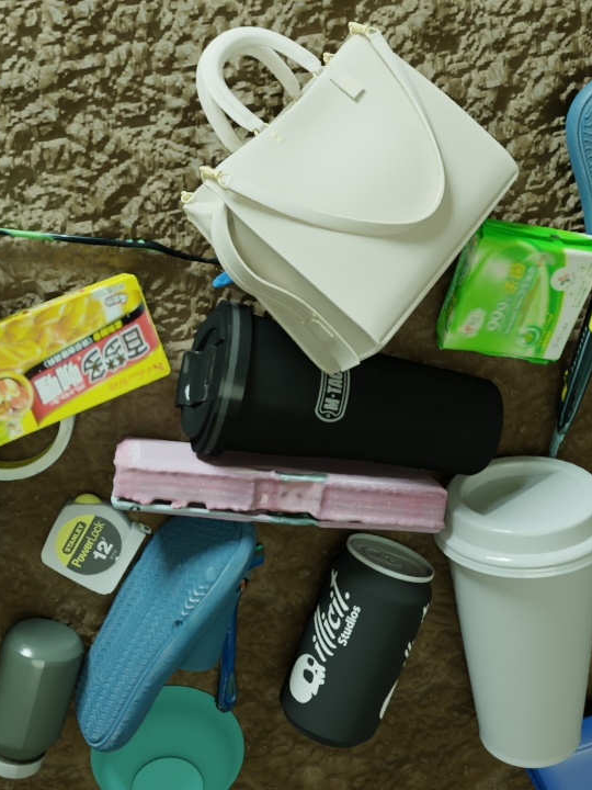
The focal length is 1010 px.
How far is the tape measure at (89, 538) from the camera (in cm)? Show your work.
Edges: (56, 518), (132, 562)
Physical span across the line of sight ≈ 6.5 cm
Apparent span = sqrt((132 - 56)^2 + (562 - 518)^2) = 88 px
Distance from the camera = focal length * physical span / apparent span = 1010 * 6.5 / 88 = 74.6 cm
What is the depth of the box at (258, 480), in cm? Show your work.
Edges: (114, 471), (446, 505)
Physical span across the line of sight ≈ 23.8 cm
Apparent span = sqrt((446 - 114)^2 + (505 - 471)^2) = 334 px
Distance from the camera = focal length * physical span / apparent span = 1010 * 23.8 / 334 = 72.0 cm
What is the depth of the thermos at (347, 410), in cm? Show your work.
Edges: (178, 377), (502, 402)
Physical span across the line of sight ≈ 22.9 cm
Apparent span = sqrt((502 - 178)^2 + (402 - 377)^2) = 325 px
Distance from the camera = focal length * physical span / apparent span = 1010 * 22.9 / 325 = 71.2 cm
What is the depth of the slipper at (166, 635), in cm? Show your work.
Edges: (218, 520), (107, 751)
Physical span across the line of sight ≈ 18.8 cm
Apparent span = sqrt((218 - 107)^2 + (751 - 520)^2) = 256 px
Distance from the camera = focal length * physical span / apparent span = 1010 * 18.8 / 256 = 74.2 cm
